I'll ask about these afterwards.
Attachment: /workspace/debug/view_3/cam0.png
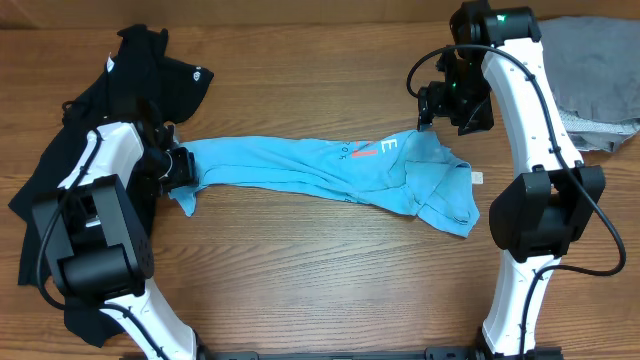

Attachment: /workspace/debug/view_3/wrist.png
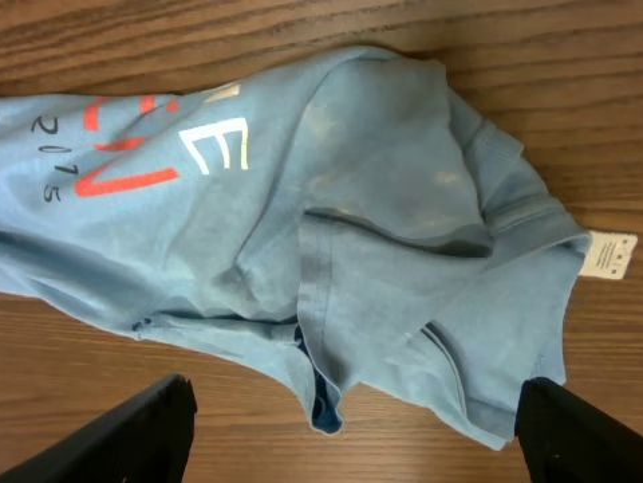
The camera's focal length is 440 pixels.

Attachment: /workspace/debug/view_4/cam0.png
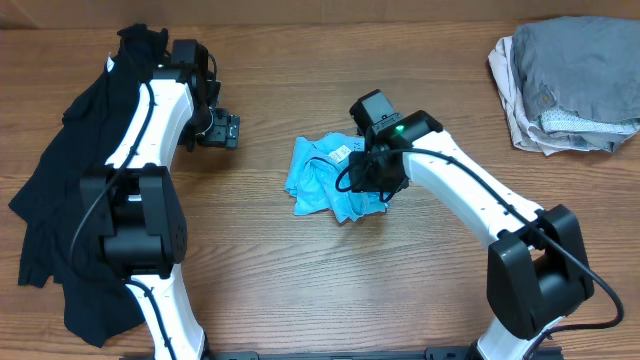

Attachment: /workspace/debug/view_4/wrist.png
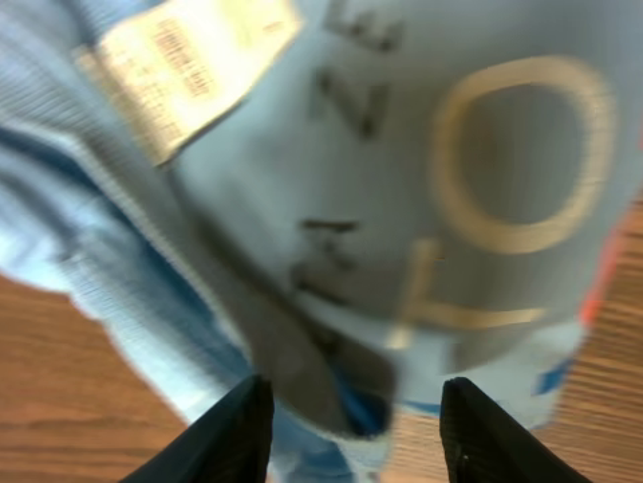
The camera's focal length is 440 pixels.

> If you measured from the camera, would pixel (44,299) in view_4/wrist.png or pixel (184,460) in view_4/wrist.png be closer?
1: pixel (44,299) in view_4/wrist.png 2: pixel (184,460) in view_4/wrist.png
2
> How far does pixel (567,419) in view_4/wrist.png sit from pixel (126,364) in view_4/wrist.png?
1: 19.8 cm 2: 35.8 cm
1
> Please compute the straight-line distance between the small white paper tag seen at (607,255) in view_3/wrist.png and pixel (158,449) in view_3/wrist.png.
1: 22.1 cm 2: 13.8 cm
1
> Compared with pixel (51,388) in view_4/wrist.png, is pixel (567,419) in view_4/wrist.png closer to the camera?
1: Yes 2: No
1
